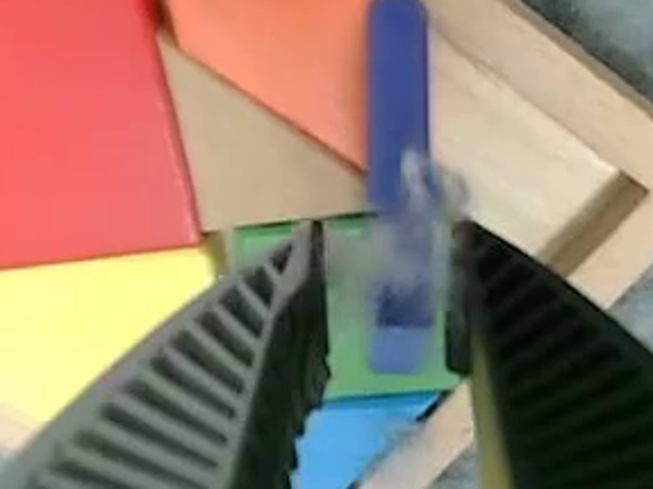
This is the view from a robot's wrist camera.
Operator: What's the camera's distance to the red triangle at pixel (28, 117)? [cm]
Robot: 15.2 cm from the camera.
Operator: From this vantage point, how far off is point (276, 192)? [cm]
Robot: It's roughly 15.7 cm from the lens.
Operator: Say the depth of the square wooden tray at pixel (631, 194). [cm]
Robot: 15.5 cm from the camera.
Operator: Is point (626, 440) nearer the camera than point (42, 349) is?
Robot: yes
Operator: Where along the depth axis is point (381, 144), counting from the camera? [cm]
Robot: I'd estimate 14.2 cm.
Operator: how far between the red triangle at pixel (28, 117) and the square wooden tray at pixel (631, 194)
[cm]
Robot: Around 9.0 cm, point to point.
Operator: Give the depth of point (506, 92) relative to the camera. [cm]
Robot: 14.5 cm, roughly.
